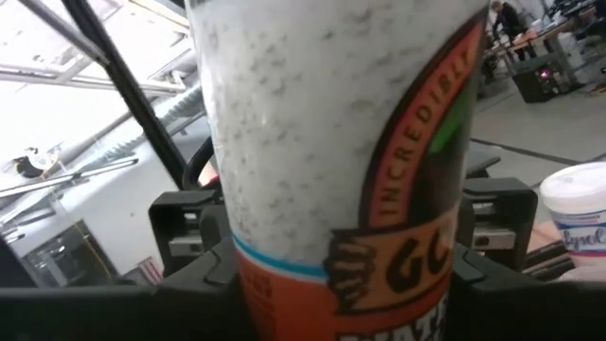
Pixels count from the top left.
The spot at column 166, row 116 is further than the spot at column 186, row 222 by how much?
by 427 cm
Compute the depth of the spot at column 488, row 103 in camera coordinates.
512 cm.
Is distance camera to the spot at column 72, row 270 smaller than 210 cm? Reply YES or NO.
NO
